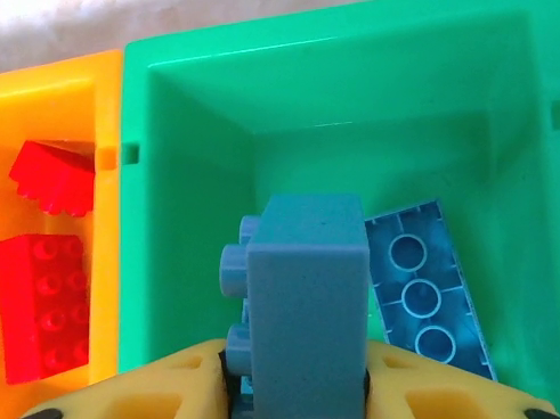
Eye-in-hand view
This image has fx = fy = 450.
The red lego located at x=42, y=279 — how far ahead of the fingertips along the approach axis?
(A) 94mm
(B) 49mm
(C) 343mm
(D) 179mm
(A) 94mm
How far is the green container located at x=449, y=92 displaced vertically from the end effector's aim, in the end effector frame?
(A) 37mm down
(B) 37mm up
(B) 37mm up
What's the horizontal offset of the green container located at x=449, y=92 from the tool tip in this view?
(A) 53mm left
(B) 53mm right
(B) 53mm right
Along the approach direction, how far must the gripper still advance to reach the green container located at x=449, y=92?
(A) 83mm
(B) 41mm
(A) 83mm
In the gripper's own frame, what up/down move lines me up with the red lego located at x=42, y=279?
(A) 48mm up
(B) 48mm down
(B) 48mm down
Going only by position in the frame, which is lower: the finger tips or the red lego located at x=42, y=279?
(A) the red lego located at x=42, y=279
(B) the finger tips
(B) the finger tips
